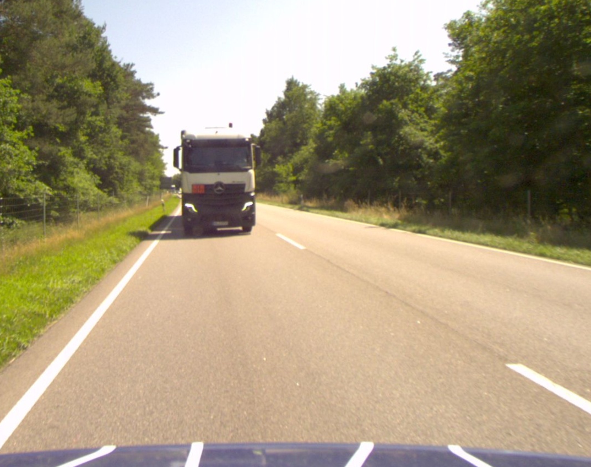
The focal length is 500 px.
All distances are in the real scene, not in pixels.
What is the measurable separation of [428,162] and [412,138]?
1.68 metres

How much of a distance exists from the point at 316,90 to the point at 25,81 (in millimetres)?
62174

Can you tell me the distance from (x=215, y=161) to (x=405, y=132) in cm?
1628

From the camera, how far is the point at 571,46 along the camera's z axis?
18.5 m

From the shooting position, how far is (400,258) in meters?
11.7

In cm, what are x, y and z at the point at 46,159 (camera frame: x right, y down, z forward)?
(-1385, -402, 2548)

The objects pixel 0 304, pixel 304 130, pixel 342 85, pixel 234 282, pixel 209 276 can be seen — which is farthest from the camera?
pixel 304 130

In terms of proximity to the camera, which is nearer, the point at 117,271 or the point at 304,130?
the point at 117,271

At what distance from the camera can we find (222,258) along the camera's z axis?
1182 cm

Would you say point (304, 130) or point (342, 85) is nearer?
point (342, 85)

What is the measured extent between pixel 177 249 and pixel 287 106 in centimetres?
6898

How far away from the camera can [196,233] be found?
18.4m

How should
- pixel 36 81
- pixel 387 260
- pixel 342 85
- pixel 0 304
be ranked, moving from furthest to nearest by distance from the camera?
1. pixel 342 85
2. pixel 36 81
3. pixel 387 260
4. pixel 0 304

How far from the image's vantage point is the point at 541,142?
21828 millimetres

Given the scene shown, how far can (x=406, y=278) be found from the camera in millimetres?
9231

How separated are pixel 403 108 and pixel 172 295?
1162 inches

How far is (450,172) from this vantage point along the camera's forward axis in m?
23.6

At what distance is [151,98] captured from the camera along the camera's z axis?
2735 inches

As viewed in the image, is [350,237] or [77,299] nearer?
[77,299]

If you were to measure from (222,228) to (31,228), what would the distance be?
29.9 feet

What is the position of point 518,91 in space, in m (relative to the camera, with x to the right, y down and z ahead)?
(9.05, -6.04, 23.04)

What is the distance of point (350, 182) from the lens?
33.8 meters

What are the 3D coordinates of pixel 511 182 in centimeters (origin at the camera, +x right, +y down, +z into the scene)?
(943, -243, 2511)
